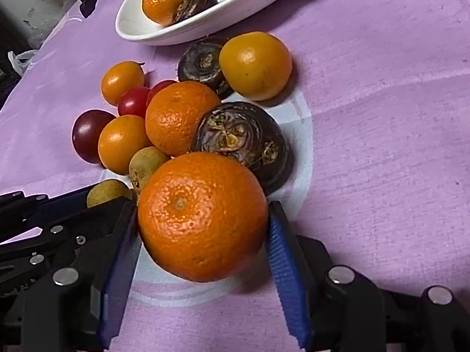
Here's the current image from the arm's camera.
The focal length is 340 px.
If you stood beside the camera facing the same way as the lens, which side is the purple cloth at (466, 116) on, right or left?
A: left B: right
Answer: B
If I add a logo on one half, which half makes it overlap the part of the purple cloth at (466, 116), right or left?
A: left B: right
Answer: B
If this photo were rotated 180 degrees, which would then sit nearer the bottom edge, the dark brown fruit at (238, 131) or the big orange at (202, 204)?
A: the dark brown fruit B: the big orange
Answer: A
